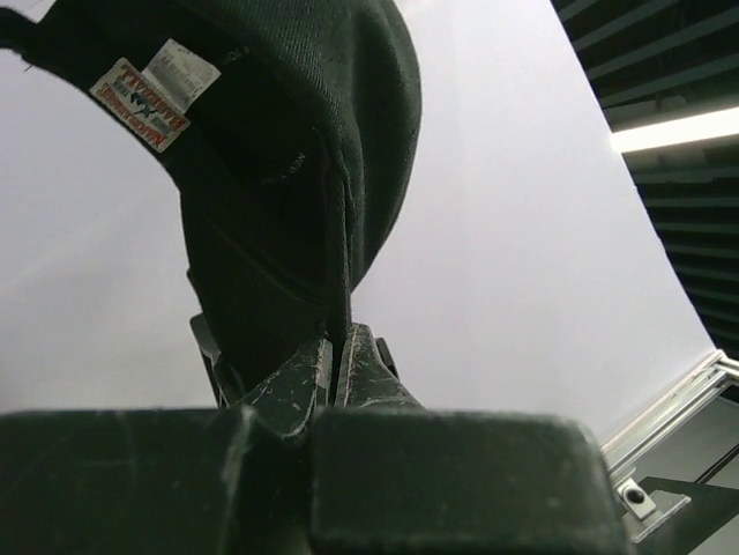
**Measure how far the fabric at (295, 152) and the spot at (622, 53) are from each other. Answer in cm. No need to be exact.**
245

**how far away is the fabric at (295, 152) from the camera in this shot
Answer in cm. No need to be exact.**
19

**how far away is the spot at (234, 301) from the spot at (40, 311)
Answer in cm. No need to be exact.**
51

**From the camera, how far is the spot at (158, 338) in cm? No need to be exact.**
62

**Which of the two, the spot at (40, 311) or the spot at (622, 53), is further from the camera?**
spot at (622, 53)

